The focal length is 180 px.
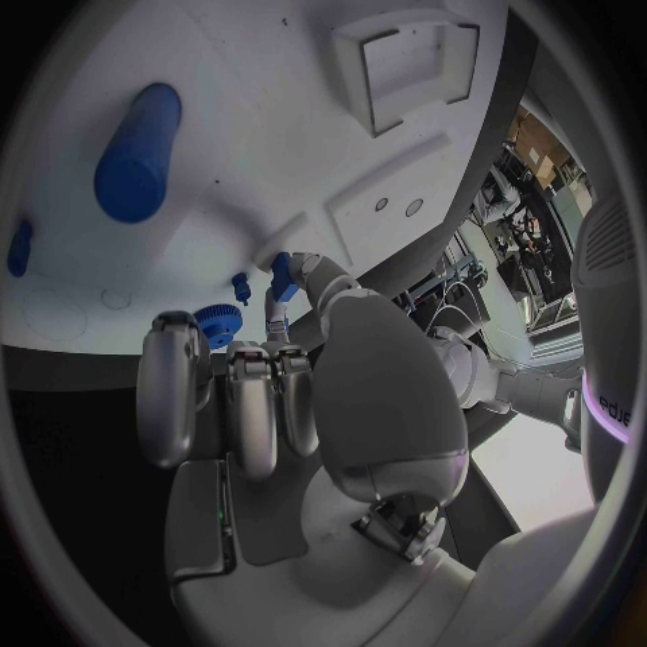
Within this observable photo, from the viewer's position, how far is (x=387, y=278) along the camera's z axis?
1.202 ft

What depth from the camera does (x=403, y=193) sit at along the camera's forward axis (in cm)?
13.1

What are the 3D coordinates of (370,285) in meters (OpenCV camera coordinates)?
(0.101, -0.059, 0.344)

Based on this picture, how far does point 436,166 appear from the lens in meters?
0.114

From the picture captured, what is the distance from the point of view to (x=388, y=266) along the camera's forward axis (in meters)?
0.310

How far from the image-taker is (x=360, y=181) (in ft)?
0.374

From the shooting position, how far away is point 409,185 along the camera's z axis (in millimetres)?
124

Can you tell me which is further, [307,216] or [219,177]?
[307,216]

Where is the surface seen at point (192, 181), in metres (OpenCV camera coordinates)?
(-0.052, -0.047, 0.056)

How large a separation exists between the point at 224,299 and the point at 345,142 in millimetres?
145

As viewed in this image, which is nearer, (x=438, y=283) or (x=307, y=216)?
(x=307, y=216)

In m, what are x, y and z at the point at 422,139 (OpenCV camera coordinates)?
(0.073, -0.103, 0.090)

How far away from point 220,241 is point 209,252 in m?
0.010

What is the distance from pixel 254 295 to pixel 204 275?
0.064m

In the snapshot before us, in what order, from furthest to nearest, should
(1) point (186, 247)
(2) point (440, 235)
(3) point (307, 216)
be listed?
(2) point (440, 235) > (3) point (307, 216) > (1) point (186, 247)

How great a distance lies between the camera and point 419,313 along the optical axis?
1401 mm

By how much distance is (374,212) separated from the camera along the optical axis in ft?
0.459

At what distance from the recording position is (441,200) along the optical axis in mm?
168

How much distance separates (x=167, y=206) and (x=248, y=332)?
0.668ft

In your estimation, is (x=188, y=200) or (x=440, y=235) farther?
(x=440, y=235)

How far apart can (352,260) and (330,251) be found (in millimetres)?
43

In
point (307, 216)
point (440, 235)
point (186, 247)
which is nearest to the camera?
point (186, 247)

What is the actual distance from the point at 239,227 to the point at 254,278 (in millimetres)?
56
